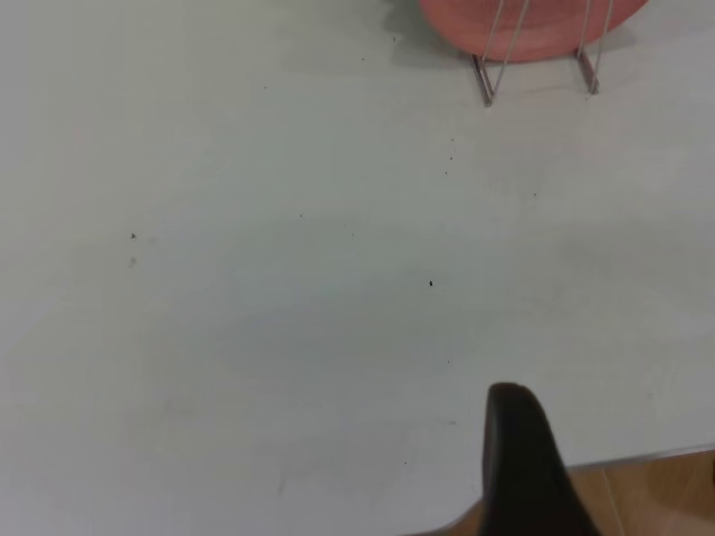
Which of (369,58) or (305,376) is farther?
(369,58)

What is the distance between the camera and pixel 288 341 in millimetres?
455

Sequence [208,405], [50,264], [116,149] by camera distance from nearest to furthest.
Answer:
[208,405] < [50,264] < [116,149]

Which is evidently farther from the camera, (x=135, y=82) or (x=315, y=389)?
(x=135, y=82)

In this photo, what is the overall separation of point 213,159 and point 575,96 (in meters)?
0.286

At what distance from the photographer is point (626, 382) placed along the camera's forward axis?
43.5cm

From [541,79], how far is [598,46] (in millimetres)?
59

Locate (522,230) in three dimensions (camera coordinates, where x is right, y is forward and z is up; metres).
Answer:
(0.112, 0.488, 0.033)

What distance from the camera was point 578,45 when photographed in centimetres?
55.0

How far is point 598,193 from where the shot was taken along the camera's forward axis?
500 mm

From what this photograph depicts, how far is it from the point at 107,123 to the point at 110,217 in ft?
0.290

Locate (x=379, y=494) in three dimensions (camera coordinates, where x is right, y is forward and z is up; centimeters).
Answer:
(0.8, 40.9, -13.0)

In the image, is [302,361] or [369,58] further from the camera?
[369,58]

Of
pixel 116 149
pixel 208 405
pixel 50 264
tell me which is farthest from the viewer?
pixel 116 149

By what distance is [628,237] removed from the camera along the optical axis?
1.585 feet

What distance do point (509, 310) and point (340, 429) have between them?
138mm

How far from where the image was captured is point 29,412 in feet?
1.441

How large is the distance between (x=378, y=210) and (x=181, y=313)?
0.514ft

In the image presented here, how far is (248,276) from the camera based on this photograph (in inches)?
18.82

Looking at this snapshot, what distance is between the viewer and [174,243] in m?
0.492

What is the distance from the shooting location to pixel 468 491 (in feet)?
0.299

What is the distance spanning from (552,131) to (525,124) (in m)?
0.021

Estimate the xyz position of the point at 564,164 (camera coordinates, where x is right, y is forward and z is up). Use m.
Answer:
(0.149, 0.513, 0.083)
